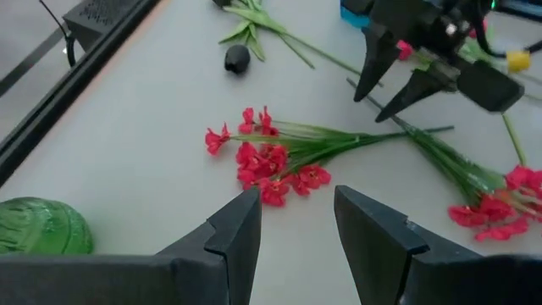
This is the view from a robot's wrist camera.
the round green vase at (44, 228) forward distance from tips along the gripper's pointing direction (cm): 8.3
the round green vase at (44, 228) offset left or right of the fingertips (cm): 19.0 left
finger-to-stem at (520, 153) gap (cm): 43.2
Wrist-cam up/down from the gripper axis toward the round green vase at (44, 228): down
